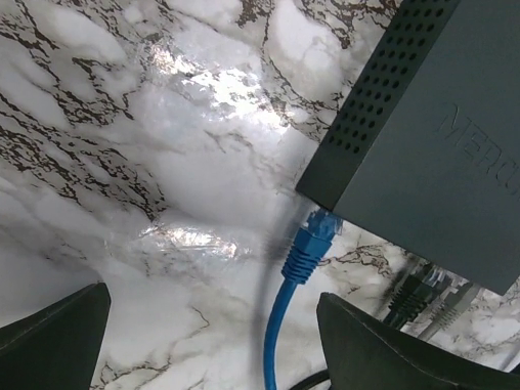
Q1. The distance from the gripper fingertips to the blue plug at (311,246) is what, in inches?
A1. Approximately 1.9 in.

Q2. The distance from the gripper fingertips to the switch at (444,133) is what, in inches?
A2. Approximately 4.3 in.

